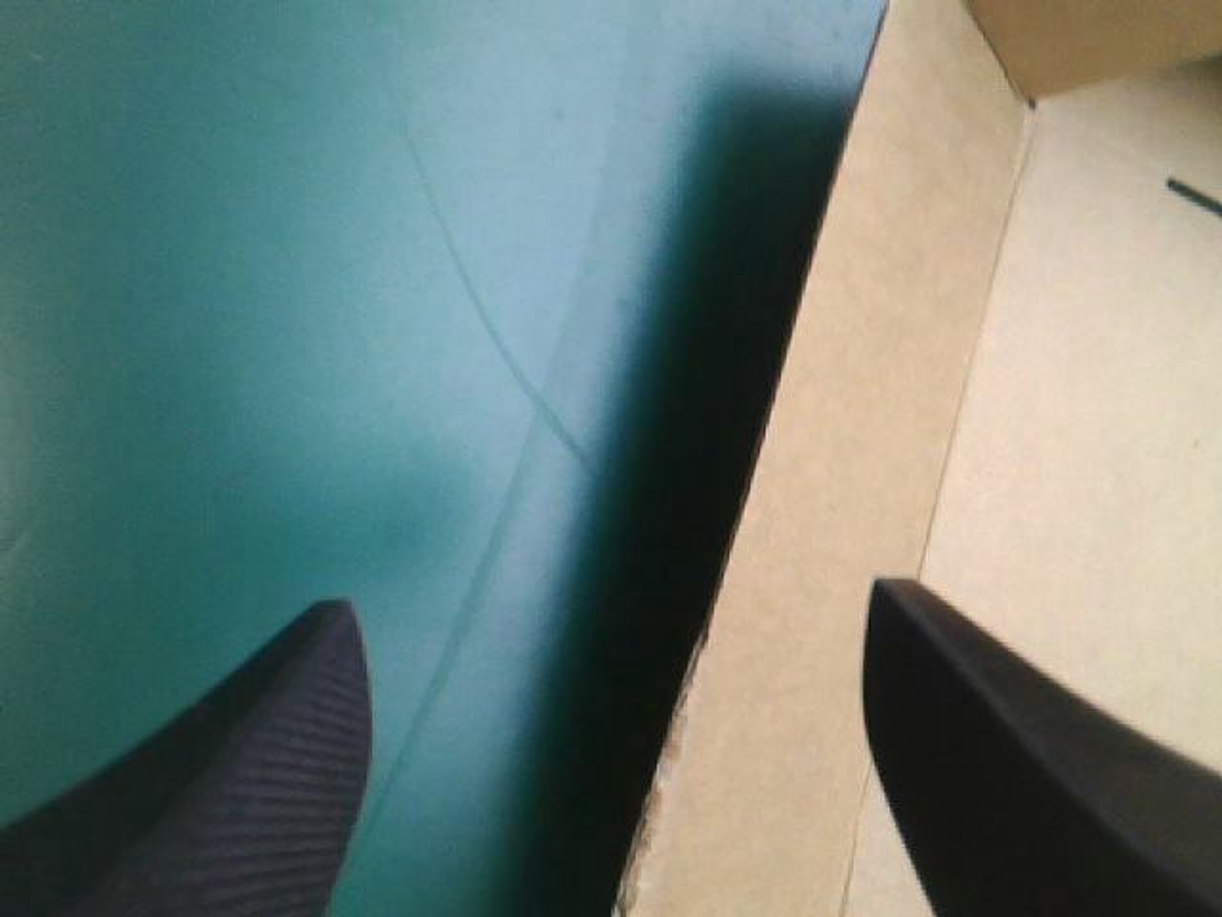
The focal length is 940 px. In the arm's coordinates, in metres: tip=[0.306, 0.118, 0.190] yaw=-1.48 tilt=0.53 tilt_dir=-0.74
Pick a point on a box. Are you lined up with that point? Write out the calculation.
Box: at (995, 428)
Spot straight below the gripper: (408, 536)
Gap right in the picture ~ 0.193 m
Gap up in the picture ~ 0.020 m
Picture right, in the arm's axes = (cos(yaw), sin(yaw)) = (cos(-1.48), sin(-1.48)) = (0.091, -0.996)
Picture up, in the arm's axes = (-sin(yaw), cos(yaw)) = (0.996, 0.091)
Move = gap right * picture right + gap up * picture up = 0.193 * (0.091, -0.996) + 0.020 * (0.996, 0.091) = (0.037, -0.190) m
Target = tip + move = (0.306, 0.118) + (0.037, -0.190) = (0.343, -0.072) m
Distance to move = sqrt(0.037**2 + (-0.190)**2) = 0.194 m
Lined up (within 0.02 m)? 0.194 >= 0.02, so no
